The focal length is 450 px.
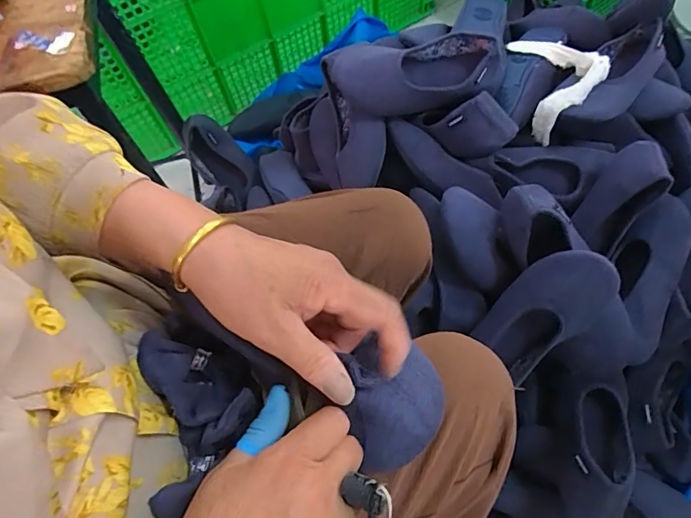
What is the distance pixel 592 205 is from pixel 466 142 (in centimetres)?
19.5

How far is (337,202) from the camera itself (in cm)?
43.8

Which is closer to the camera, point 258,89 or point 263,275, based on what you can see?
point 263,275

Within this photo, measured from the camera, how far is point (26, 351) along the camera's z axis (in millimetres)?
196

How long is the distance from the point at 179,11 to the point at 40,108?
28.78 inches

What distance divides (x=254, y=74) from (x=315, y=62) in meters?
0.153

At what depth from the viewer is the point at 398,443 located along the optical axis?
0.918 feet

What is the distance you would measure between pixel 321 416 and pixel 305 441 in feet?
0.061

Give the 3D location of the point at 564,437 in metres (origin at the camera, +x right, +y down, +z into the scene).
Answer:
(0.304, 0.248, 0.605)

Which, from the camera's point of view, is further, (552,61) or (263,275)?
(552,61)

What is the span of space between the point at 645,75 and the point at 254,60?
801mm

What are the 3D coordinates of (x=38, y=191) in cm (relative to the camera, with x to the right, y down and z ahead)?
(-17.1, -3.8, 27.2)

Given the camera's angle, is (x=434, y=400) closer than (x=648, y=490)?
Yes

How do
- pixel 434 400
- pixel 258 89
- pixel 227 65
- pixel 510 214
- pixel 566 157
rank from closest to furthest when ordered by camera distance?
pixel 434 400, pixel 510 214, pixel 566 157, pixel 227 65, pixel 258 89

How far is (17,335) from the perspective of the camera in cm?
19.3

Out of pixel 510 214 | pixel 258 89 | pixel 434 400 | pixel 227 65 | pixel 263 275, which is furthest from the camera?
pixel 258 89

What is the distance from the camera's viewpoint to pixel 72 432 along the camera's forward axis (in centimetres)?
23.0

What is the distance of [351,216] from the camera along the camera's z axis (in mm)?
425

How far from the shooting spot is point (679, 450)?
604 mm

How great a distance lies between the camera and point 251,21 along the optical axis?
98.5cm

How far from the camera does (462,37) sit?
0.644 metres

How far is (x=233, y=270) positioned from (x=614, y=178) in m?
0.552

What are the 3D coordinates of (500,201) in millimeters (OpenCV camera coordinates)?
(219, -81, 621)
